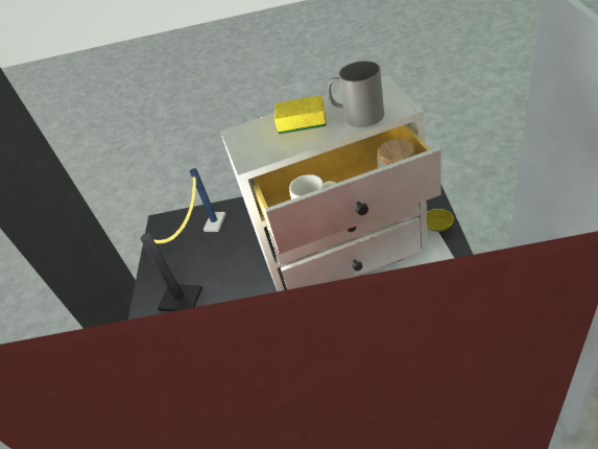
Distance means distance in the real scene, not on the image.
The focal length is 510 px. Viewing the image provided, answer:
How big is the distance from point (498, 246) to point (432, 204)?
1097 mm

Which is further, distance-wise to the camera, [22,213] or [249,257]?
[22,213]

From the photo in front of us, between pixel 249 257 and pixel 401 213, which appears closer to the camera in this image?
pixel 401 213

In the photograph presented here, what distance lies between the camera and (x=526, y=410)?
99.1cm

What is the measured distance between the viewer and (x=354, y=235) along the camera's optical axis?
1.303 m

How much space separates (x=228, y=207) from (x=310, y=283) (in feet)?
1.726

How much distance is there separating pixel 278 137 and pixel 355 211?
0.253 metres

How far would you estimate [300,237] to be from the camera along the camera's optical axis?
43.17 inches

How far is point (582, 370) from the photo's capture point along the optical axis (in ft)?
5.247

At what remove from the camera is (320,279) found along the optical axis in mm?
1368

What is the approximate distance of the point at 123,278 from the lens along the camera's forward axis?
90.50 inches

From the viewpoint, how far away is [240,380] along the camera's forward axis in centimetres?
83.2

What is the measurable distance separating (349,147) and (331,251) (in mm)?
268

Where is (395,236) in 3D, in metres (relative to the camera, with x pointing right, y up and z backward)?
(0.254, -0.032, -1.352)

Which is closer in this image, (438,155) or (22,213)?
(438,155)

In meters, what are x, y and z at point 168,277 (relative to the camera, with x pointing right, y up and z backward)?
(-0.357, -0.144, -1.407)

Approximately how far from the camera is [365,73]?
1142 millimetres

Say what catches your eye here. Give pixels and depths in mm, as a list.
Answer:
- mug (360, 93): 1083 mm
- sponge (300, 114): 1152 mm
- bowl (438, 219): 1520 mm
